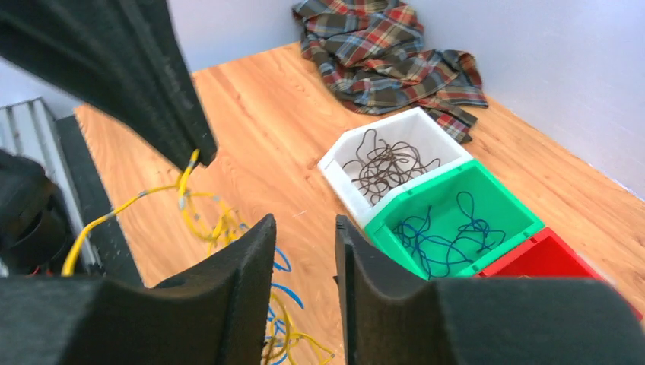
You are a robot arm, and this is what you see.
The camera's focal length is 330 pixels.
Measure the gap from the fingertips to the white bin at [411, 127]. Report lengths in inches. Around 16.1in
How far do I need to slide sideways to line up with the red plastic bin at [543, 258] (inches)? Right: 11.1in
Along the line the hand is pointing, how far ahead of the fingertips does the red plastic bin at [543, 258] lie (inches)? Around 4.1in
